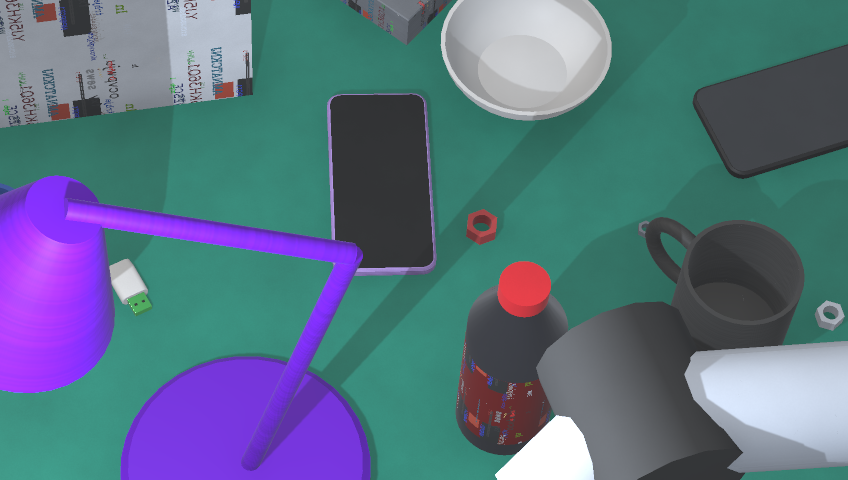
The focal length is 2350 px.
How far is the nut at (484, 219) from me, looking through this camera? [meters] Answer in JSON.
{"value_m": 1.56}

How far is the point at (544, 421) from me, looking through this camera? [meters] Answer in JSON.
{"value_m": 1.46}

How far is the mug at (731, 282) from me, looking through this camera? [meters] Answer in JSON.
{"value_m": 1.55}

How far is the point at (825, 90) from me, looking through this camera? [meters] Answer in JSON.
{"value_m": 1.63}

How far is the bowl at (526, 54) from me, looking through this camera? [meters] Answer in JSON.
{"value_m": 1.63}

How far is the bottle at (508, 360) from me, looking through this camera? [meters] Answer in JSON.
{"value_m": 1.38}

what is distance of the point at (69, 22) to the camera
[meters] Answer in JSON.
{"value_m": 1.50}

Tell me the distance from the viewpoint to the point at (162, 238). [meters] Answer in JSON.
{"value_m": 1.55}

